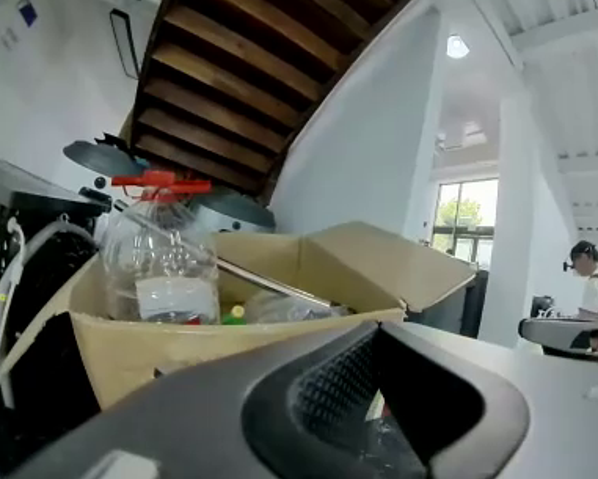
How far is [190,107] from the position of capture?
5.099 feet

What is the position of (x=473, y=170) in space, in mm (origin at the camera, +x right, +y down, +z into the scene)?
(3539, -1420, 3858)

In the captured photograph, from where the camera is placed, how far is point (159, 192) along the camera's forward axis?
43.3 centimetres

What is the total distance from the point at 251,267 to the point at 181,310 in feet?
1.359

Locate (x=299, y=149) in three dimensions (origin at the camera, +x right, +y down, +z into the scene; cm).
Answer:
(-2.5, -79.0, 205.4)

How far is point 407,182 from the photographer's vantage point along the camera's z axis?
2.553 ft

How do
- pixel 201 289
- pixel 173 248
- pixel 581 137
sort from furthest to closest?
1. pixel 581 137
2. pixel 201 289
3. pixel 173 248

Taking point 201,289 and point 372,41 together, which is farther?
point 372,41

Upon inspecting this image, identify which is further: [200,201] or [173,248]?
[200,201]

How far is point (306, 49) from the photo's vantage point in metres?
1.192

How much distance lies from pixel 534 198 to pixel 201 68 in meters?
2.226

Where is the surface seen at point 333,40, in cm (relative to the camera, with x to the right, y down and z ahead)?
(13.5, -124.8, 119.7)

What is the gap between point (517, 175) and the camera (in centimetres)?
98.9

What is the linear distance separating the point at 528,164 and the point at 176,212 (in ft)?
5.514

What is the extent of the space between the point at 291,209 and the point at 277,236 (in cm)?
94.8

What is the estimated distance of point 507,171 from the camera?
1.050 metres

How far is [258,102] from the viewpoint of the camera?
1539 millimetres

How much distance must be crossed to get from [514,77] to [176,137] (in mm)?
2485

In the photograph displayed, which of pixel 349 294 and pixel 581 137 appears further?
pixel 581 137

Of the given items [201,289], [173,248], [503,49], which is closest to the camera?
[173,248]

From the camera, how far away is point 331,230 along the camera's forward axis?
888 mm

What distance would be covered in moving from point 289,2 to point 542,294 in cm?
670.8

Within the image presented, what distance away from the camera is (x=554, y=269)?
3348 mm
